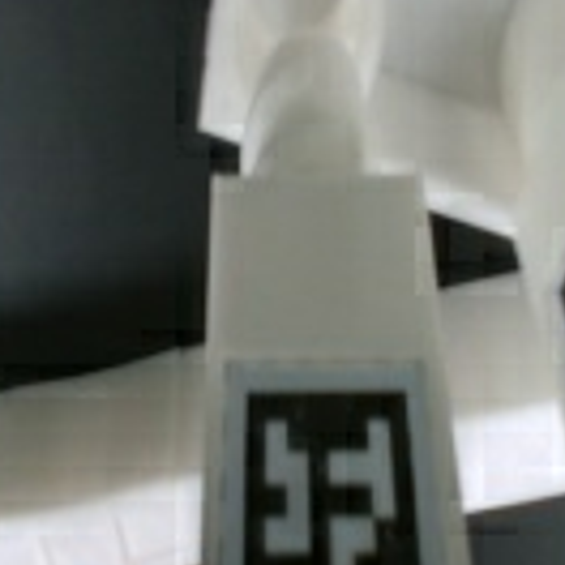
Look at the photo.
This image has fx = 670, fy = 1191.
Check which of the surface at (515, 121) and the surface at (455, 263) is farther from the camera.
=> surface at (455, 263)
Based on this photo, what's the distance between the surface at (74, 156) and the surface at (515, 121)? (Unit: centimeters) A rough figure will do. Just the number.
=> 11
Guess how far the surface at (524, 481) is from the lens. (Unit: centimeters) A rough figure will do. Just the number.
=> 18
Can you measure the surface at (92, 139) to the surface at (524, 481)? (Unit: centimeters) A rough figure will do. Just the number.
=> 12
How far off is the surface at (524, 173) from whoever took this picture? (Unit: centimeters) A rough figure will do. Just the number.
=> 15
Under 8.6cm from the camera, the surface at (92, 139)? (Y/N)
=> N
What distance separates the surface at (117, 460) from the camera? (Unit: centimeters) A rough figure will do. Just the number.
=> 18
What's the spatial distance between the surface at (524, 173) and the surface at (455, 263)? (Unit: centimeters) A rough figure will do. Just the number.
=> 4
